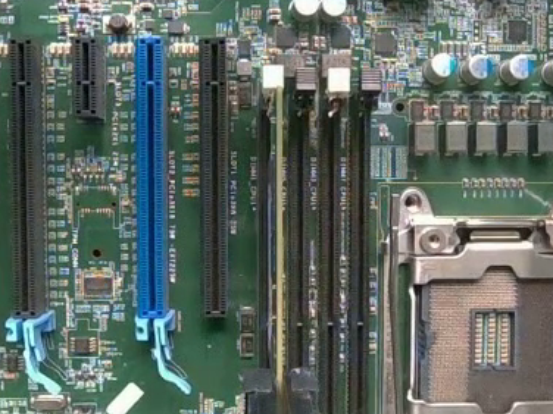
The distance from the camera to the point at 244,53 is 19.6 centimeters.
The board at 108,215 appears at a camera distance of 19.4 centimeters.
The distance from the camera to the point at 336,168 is 19.8 centimeters.
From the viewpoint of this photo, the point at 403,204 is 20.2 centimeters away.
